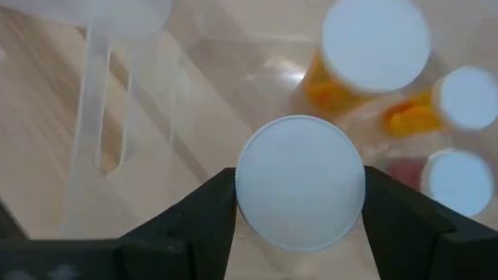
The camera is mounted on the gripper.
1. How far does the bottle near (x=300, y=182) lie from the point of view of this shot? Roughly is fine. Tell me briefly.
Roughly 10 cm.
